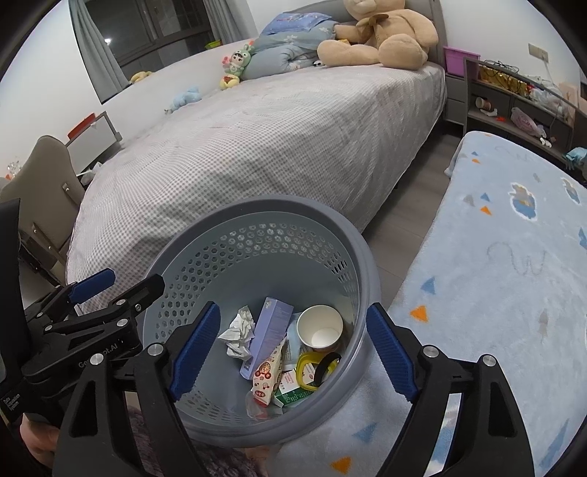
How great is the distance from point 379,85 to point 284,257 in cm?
56.1

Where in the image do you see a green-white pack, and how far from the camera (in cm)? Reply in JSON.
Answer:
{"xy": [294, 393], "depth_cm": 30.6}

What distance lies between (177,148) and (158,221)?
0.22m

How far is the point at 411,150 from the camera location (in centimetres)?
75.5

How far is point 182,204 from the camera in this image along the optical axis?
0.28m

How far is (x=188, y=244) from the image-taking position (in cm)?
27.7

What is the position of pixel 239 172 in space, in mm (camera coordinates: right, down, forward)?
(-83, -110, 318)

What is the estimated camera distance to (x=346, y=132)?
438 mm

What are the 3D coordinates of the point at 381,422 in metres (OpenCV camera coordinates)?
(0.061, 0.124, 0.113)

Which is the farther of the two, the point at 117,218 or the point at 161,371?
the point at 117,218

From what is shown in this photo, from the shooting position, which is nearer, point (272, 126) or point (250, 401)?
point (250, 401)

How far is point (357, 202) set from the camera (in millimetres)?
563

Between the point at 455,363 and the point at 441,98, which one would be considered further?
the point at 441,98

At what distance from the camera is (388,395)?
12.6cm

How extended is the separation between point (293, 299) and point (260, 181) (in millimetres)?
205

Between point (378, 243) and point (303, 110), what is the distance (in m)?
0.51

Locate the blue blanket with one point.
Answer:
(514, 257)

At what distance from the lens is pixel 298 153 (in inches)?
14.78

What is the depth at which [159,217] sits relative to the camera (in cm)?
26.8
